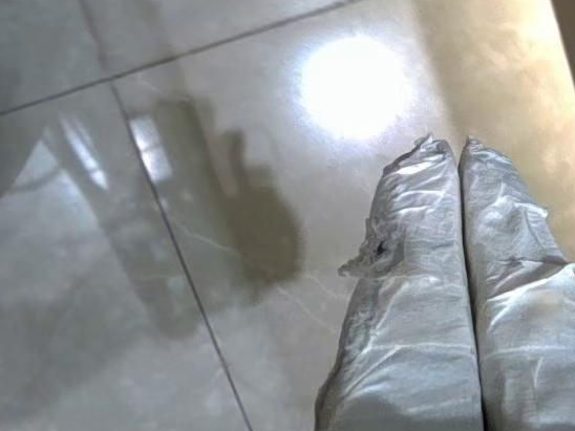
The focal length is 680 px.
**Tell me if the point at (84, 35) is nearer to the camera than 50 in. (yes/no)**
yes

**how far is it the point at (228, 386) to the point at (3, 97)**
14.3 in

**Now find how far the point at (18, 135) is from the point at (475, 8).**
18.6 in

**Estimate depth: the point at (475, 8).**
27.1 in

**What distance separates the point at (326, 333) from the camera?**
29.0 in

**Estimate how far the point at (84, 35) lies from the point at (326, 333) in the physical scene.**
15.2 in

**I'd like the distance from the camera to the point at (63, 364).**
29.0 in

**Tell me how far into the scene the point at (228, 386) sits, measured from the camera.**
29.3 in

